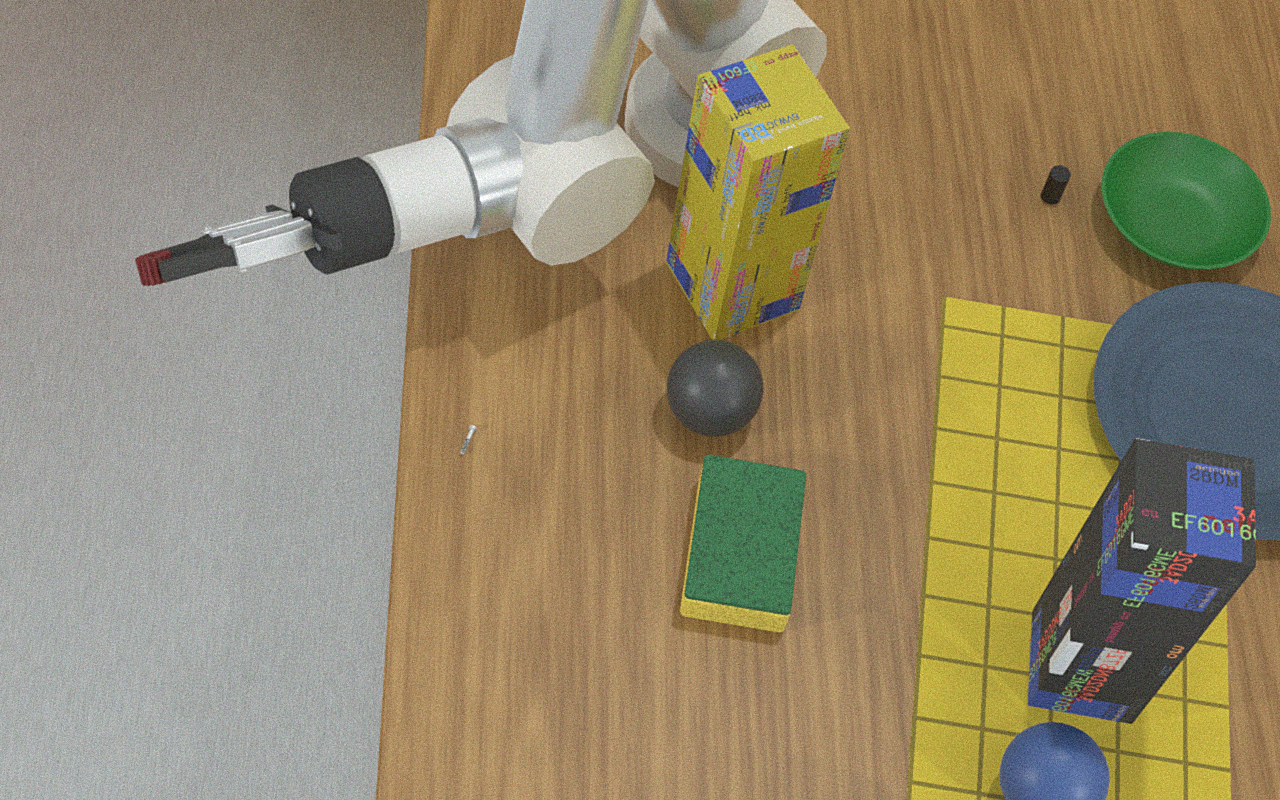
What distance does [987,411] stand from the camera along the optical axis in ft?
4.54

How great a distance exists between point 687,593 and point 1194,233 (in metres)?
0.52

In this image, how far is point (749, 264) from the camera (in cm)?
132.6

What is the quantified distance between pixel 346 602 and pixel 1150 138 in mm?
1027

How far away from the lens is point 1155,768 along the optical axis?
1251mm

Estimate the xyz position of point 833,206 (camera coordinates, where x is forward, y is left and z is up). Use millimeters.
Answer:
(1471, -146, 146)

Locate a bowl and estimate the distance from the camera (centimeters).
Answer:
[1186,200], 149.9 centimeters

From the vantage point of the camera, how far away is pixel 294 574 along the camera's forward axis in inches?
83.52

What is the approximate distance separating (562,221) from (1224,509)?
18.27 inches

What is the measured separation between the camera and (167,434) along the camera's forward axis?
2199 mm

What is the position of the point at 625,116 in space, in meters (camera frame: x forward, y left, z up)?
(1.485, 0.011, 0.216)

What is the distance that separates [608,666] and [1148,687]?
34.0 cm

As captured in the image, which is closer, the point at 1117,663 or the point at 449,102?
the point at 1117,663

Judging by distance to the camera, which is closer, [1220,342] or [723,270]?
[723,270]

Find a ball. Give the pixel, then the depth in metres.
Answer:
(714, 388), 1.302 metres

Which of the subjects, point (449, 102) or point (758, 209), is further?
point (449, 102)

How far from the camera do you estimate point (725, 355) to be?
4.302 ft

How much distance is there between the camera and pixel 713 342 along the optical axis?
1324 millimetres

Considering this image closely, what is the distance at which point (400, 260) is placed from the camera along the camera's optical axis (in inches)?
92.62
